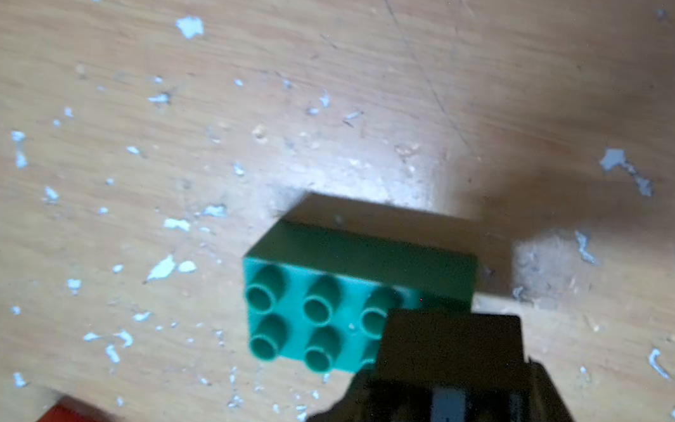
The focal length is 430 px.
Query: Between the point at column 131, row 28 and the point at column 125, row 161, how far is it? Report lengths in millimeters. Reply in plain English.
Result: About 40 mm, straight-line.
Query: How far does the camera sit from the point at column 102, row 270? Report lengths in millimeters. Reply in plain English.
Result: The camera is 179 mm from the point at column 102, row 270.
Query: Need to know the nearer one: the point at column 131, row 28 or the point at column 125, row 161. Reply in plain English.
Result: The point at column 131, row 28, I think.
